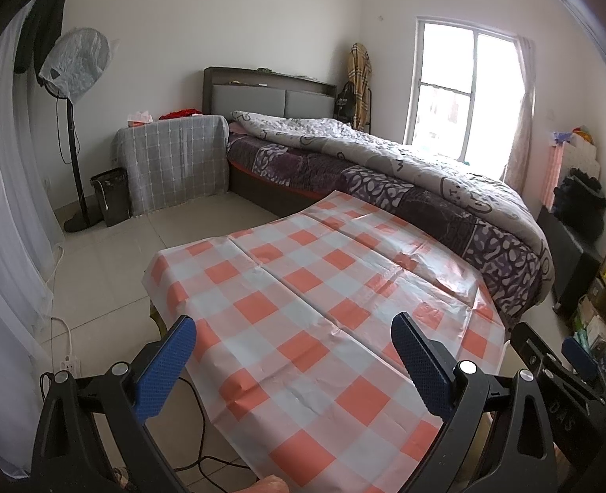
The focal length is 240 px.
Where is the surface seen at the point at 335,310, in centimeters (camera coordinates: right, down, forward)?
(5.6, 10.8, 40.2)

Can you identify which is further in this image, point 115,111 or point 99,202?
point 115,111

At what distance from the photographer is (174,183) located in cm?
126.5

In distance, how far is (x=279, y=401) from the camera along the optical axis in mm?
255

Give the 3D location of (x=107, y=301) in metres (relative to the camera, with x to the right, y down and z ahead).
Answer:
(-0.689, 0.193, 0.637)

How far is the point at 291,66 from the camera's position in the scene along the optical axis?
1.906 m

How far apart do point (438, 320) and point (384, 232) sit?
1.021ft

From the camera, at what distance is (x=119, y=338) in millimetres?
535

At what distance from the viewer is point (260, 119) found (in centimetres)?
152.3

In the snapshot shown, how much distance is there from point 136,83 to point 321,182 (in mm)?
1553

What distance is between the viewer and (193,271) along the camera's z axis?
0.447 metres

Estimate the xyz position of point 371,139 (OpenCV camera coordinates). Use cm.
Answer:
(60.8, -93.8, 193.4)

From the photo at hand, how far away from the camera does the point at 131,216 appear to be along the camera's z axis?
1.172 meters

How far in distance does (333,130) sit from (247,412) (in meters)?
2.064

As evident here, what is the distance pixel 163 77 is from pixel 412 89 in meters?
2.563

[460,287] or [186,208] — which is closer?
[460,287]

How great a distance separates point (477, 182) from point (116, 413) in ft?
5.068

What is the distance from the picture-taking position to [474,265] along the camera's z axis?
0.598 metres

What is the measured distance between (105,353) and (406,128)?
317.2 centimetres

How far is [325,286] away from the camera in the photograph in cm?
45.3

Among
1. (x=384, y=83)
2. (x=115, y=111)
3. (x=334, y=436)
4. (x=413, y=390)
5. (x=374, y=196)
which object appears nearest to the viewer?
(x=334, y=436)

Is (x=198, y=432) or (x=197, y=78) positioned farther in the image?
(x=197, y=78)

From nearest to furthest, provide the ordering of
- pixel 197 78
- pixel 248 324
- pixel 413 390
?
pixel 413 390 < pixel 248 324 < pixel 197 78
